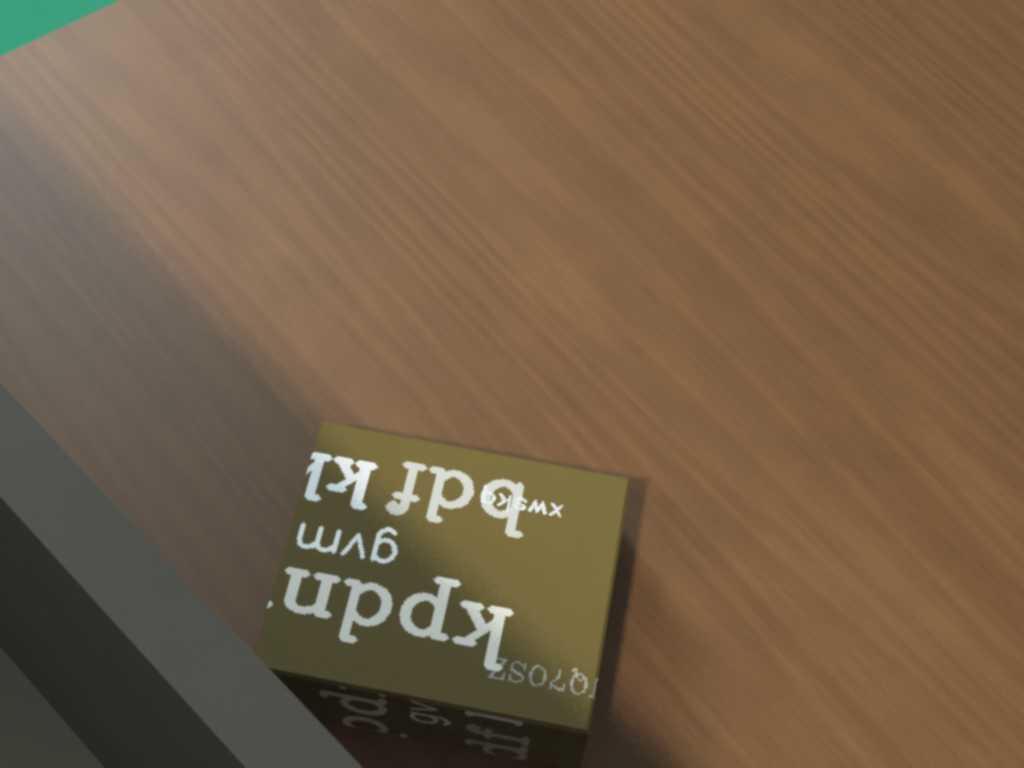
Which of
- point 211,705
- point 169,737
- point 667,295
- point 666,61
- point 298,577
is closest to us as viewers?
point 211,705

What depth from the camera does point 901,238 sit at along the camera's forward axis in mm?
493

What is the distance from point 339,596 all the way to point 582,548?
0.202 feet

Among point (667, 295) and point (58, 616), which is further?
point (667, 295)

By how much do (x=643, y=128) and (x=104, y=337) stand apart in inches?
7.15

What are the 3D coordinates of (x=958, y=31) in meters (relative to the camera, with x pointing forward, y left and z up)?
(0.542, -0.152, 0.120)

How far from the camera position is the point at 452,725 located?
15.21 inches

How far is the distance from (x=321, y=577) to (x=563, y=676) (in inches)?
2.53

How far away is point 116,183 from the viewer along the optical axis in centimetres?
49.0

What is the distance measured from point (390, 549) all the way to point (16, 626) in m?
0.094

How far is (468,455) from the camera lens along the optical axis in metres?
0.413

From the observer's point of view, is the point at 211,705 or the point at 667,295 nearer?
the point at 211,705

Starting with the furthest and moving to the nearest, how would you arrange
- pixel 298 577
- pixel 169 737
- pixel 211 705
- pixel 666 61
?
1. pixel 666 61
2. pixel 298 577
3. pixel 169 737
4. pixel 211 705

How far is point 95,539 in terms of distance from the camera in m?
0.238

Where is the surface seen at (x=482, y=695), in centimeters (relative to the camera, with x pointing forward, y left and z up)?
(37.8, 0.7, -7.4)

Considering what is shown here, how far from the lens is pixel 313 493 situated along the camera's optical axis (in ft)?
1.327

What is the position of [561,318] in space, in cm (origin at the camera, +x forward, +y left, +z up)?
(47.1, -1.5, 1.9)

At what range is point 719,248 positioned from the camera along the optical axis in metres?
0.488

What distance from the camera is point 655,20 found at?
53.8 cm

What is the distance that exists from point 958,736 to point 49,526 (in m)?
0.258

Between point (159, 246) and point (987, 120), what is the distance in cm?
26.8

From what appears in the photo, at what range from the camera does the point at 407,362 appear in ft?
1.509
